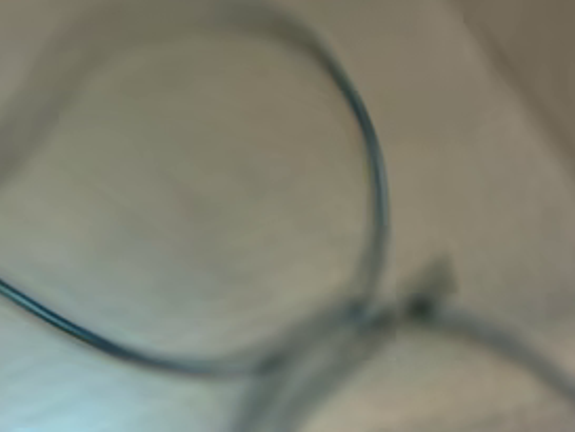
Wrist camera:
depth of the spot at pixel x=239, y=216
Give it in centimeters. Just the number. 34.8
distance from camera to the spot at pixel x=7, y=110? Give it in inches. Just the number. 14.1
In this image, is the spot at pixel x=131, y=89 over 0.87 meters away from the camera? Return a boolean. False
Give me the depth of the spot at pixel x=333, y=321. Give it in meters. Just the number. 0.329
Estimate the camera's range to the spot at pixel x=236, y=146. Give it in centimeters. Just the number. 36.6
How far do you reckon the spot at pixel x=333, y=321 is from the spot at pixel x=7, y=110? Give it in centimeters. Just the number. 20.7
